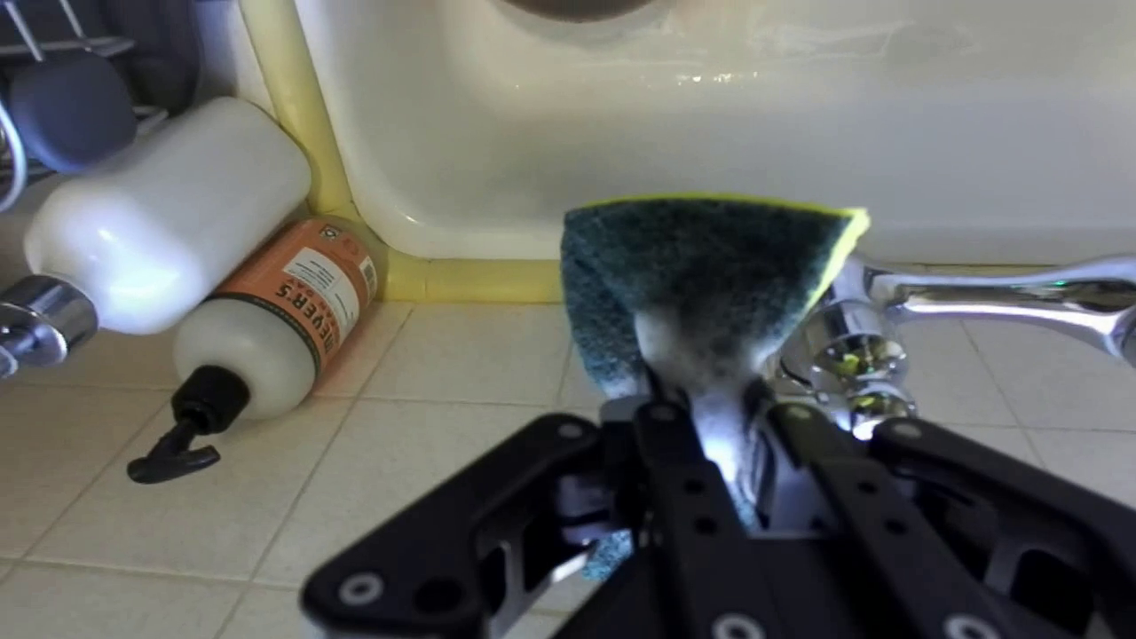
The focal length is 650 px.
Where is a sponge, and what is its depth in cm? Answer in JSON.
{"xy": [699, 272], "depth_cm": 14.3}
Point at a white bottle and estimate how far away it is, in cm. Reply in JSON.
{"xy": [147, 227], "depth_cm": 27.1}
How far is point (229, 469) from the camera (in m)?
0.311
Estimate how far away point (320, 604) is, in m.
0.079
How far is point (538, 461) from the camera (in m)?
0.111
